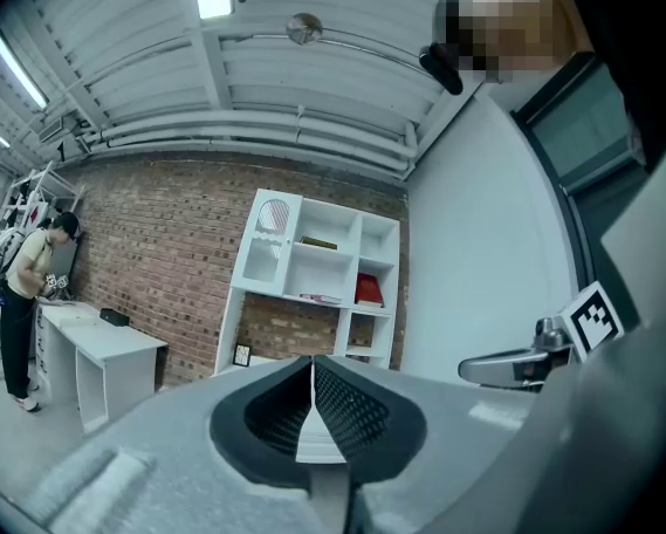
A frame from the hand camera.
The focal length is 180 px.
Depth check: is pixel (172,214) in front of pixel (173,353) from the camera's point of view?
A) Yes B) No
B) No
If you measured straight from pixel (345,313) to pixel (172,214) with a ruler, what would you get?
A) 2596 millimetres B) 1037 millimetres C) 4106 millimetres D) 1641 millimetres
D) 1641 millimetres
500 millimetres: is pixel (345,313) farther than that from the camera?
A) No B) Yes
B) Yes
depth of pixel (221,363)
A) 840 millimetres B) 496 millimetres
A) 840 millimetres
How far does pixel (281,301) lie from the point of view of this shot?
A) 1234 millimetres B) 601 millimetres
A) 1234 millimetres
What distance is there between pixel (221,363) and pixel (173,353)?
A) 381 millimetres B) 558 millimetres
B) 558 millimetres
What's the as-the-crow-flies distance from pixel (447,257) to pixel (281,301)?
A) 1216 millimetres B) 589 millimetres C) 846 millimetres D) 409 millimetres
A) 1216 millimetres
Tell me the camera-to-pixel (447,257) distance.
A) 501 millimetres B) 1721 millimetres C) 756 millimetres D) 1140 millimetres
D) 1140 millimetres
